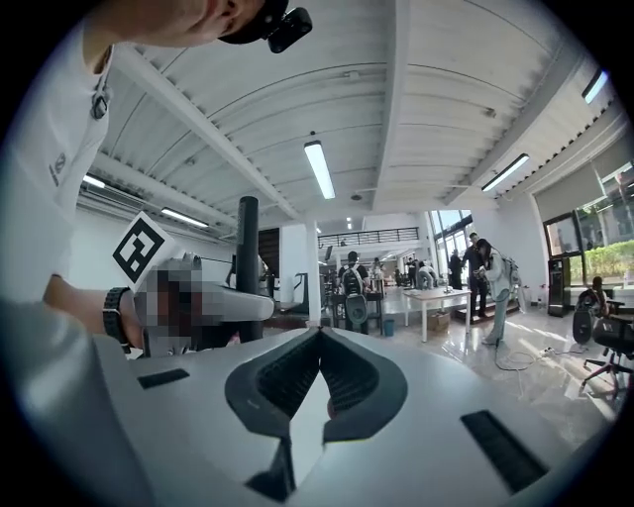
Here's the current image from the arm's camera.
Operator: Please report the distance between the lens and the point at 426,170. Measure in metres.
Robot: 2.07 metres
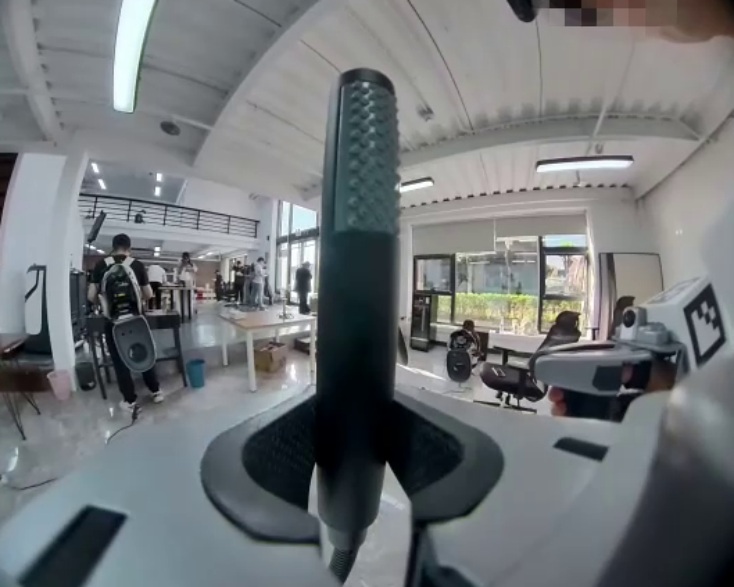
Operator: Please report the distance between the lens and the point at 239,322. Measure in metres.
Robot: 2.03 metres
